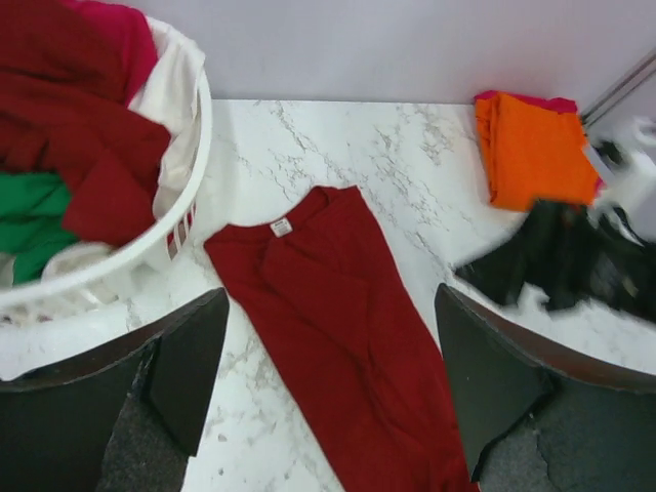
Operator: How should the gripper move sideways to get away from the white label: to the left or to the right?
Robot: right
Operator: gripper goes 51 cm forward, fingertips past the red cloth at <322, 294>? Yes or no?
Robot: Yes.
Operator: The red cloth at <322, 294> right or left of gripper?
Robot: left
